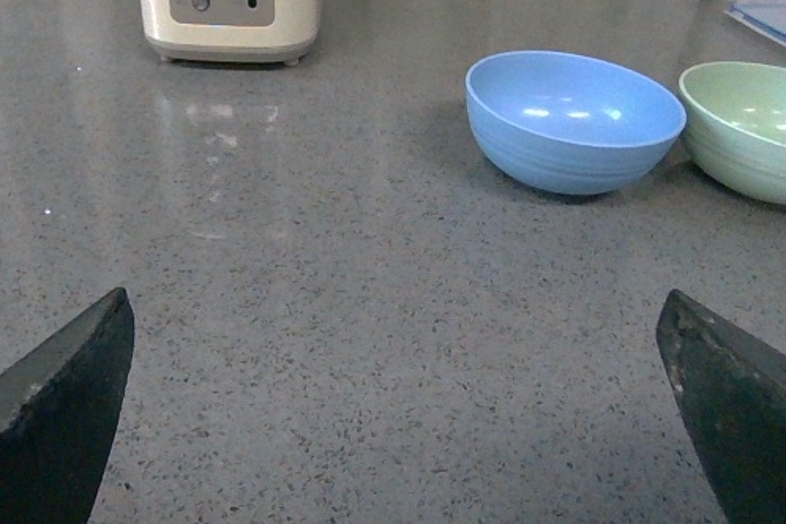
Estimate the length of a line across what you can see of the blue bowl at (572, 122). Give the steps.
Real span ≈ 12.5 cm
Edges: (469, 123), (685, 123)
Apparent span = 685 - 469 = 216 px
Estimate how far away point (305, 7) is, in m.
0.516
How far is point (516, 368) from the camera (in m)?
0.278
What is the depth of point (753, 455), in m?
0.081
